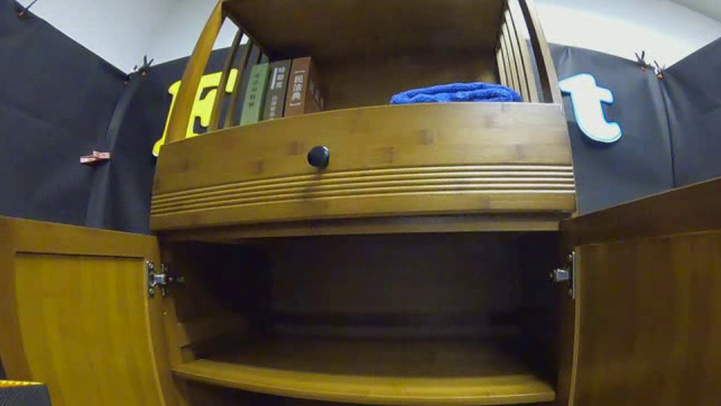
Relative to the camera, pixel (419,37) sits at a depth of 77.2cm.
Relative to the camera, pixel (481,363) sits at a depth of 45.0cm.
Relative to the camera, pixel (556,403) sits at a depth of 30.5cm.
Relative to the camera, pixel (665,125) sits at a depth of 90.2cm.
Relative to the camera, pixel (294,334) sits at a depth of 66.8cm.
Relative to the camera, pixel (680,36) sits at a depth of 97.6cm.
